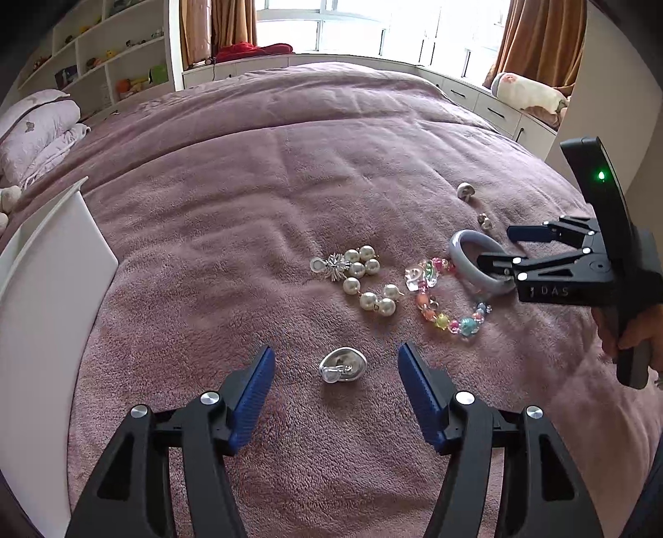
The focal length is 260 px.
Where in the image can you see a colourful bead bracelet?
(446,298)

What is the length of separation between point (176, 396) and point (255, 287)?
3.44 inches

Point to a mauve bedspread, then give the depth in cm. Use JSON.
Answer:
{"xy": [257, 198], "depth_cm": 22.6}

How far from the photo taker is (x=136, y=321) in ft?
0.47

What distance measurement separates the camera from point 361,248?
0.620 feet

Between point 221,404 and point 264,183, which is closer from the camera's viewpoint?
point 221,404

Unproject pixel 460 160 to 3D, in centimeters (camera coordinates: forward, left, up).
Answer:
(31.3, -19.1, 18.6)

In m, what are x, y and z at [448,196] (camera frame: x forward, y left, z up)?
(0.250, -0.128, 0.098)

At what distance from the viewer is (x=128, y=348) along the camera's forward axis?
0.13m

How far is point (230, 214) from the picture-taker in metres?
0.21

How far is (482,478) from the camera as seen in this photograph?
0.04 meters

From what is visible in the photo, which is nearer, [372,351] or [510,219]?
[372,351]

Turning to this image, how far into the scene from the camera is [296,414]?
0.12 m

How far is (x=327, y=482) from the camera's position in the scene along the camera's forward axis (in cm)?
9.6

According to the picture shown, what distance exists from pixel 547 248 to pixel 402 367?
0.823 ft

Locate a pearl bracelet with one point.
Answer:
(356,270)

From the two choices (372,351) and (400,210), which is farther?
(400,210)

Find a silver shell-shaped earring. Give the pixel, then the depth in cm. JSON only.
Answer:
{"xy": [343, 366], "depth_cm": 13.4}

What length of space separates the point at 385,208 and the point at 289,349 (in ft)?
0.51

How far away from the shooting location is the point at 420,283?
0.17m

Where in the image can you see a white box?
(49, 298)

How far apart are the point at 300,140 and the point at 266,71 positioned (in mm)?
936
